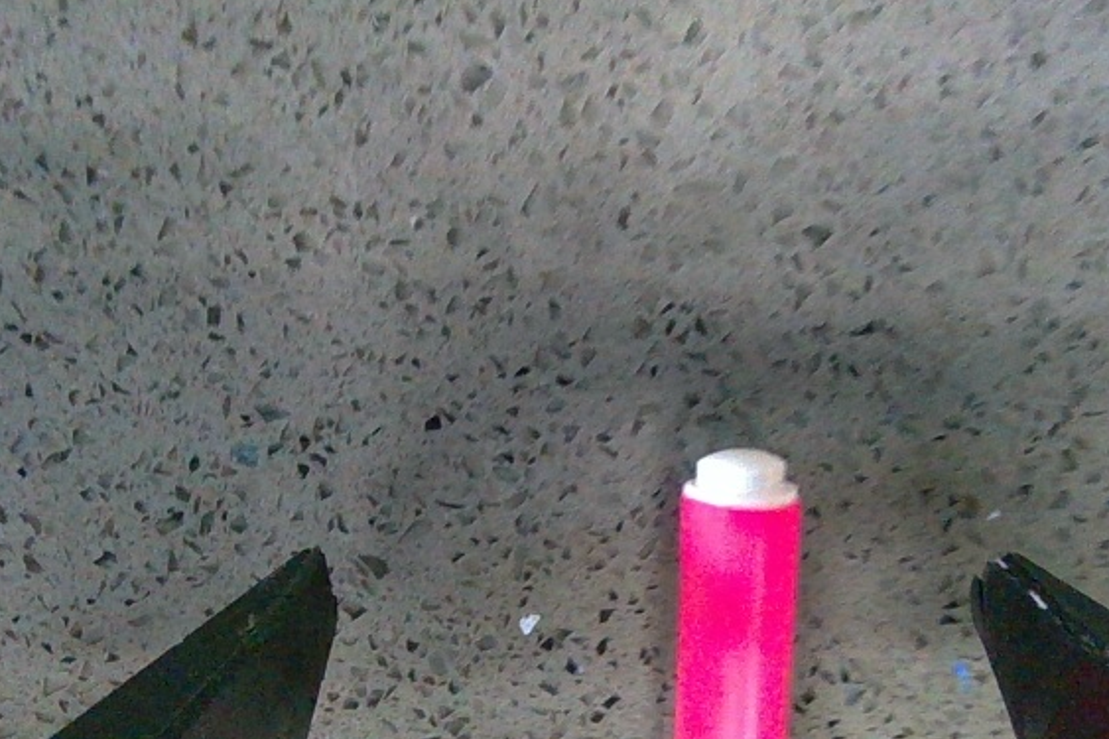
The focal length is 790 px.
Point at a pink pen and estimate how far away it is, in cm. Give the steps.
Position in the image: (739, 509)
Opposite edges: (678, 655), (790, 658)
Size in pixels = √((790 − 678)² + (658 − 655)²) = 112 px
Real size ≈ 1.5 cm
Depth = focal length × real size ÷ size in pixels = 790 × 1.5 ÷ 112 = 10.6 cm
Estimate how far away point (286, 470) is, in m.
0.113
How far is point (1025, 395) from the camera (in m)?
0.111
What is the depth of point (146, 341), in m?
0.112
